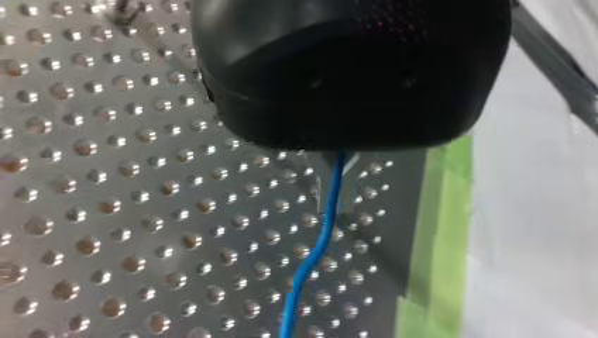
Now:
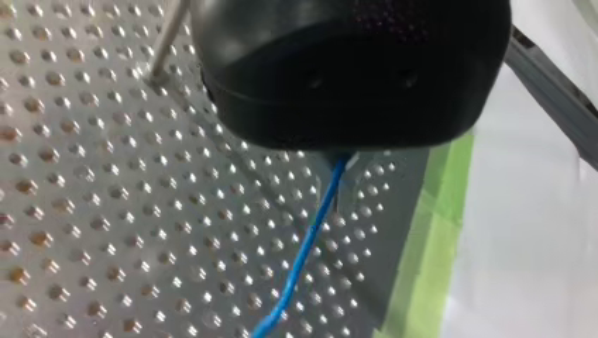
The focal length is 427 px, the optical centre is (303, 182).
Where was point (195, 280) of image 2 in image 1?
[191, 251]
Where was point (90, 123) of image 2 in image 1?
[45, 67]
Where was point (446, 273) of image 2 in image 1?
[464, 231]
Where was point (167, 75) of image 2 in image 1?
[134, 12]
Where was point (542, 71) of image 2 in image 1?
[528, 23]
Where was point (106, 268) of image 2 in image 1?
[79, 241]
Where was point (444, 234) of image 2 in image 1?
[457, 190]
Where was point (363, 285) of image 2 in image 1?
[380, 247]
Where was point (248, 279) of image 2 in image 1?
[254, 247]
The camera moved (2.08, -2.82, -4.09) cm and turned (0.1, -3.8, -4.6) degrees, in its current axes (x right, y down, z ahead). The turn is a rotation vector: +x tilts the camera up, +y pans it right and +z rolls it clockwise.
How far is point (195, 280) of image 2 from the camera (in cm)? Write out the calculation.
In image 1: (191, 251)
Lens distortion: small
Without the rotation = (191, 251) rotated by (-0.1, 3.8, 4.6) degrees = (216, 243)
Parallax in y = 243 - 280 = -37 px
Pixels from centre = 243 - 182 = 61 px
Depth = (focal length · move down - pixels from centre · move ahead) / parallax = (427 · (-2.82) - 61 · (-4.09)) / (-37) = (-1204.14 - (-249.49)) / (-37) = -954.65 / (-37) = 25.8 cm
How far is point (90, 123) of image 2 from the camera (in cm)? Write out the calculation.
In image 1: (45, 67)
Lens distortion: small
Without the rotation = (45, 67) rotated by (-0.1, 3.8, 4.6) degrees = (92, 53)
Parallax in y = 53 - 123 = -70 px
Pixels from centre = 53 - 182 = -129 px
Depth = (focal length · move down - pixels from centre · move ahead) / parallax = (427 · (-2.82) - (-129) · (-4.09)) / (-70) = (-1204.14 - 527.61) / (-70) = -1731.75 / (-70) = 24.7 cm
